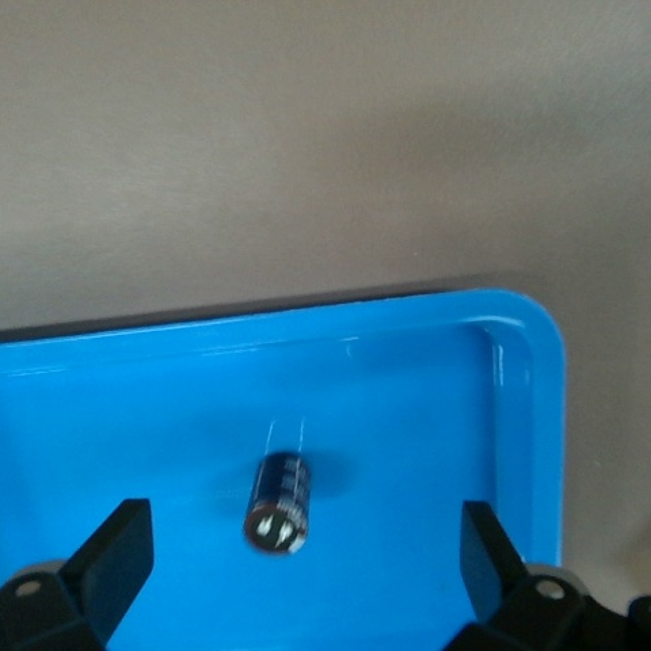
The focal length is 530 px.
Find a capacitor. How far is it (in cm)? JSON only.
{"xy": [275, 521], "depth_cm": 23.8}
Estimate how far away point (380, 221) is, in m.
0.250
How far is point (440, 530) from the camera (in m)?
0.299
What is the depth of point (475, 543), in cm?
13.4
